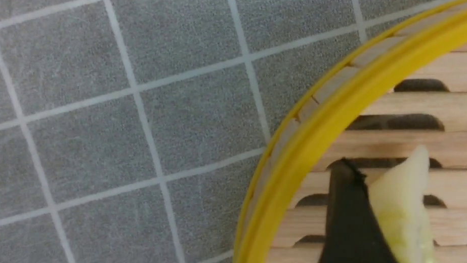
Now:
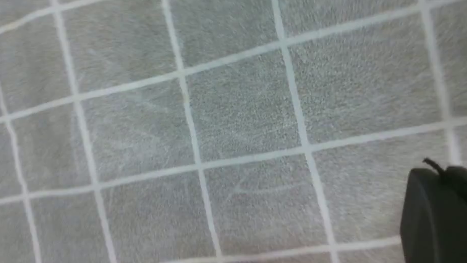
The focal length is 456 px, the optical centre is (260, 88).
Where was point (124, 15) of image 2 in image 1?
out of view
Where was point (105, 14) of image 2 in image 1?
out of view
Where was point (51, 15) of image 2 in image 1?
out of view
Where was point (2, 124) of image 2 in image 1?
out of view
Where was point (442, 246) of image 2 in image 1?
on the gripper
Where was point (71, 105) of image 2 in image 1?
out of view
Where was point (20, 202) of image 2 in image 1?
out of view
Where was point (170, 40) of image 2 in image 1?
out of view
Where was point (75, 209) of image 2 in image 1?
out of view
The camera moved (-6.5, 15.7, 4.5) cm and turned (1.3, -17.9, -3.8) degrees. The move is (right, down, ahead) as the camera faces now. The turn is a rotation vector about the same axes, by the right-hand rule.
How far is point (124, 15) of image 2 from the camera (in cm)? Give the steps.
In image 1: out of view, so can't triangulate
Depth: about 19.0 cm
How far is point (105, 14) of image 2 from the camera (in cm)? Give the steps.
In image 1: out of view, so can't triangulate
Depth: about 19.2 cm
